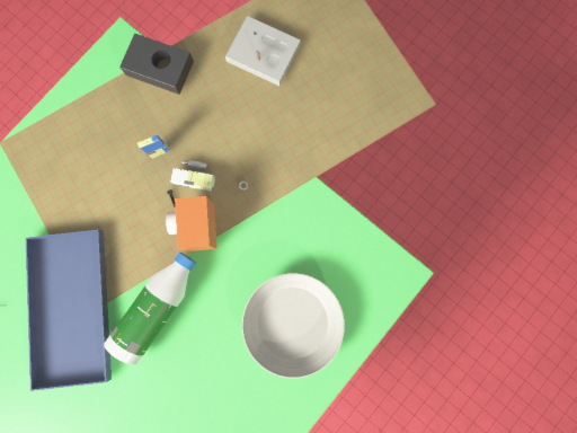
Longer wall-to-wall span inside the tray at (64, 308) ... 22 cm
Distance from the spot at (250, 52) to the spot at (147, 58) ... 16 cm
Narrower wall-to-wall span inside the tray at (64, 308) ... 10 cm
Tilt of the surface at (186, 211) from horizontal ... 0°
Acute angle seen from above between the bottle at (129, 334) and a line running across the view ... 56°
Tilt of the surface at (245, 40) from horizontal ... 0°
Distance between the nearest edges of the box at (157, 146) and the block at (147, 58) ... 9 cm
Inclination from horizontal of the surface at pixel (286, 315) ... 0°
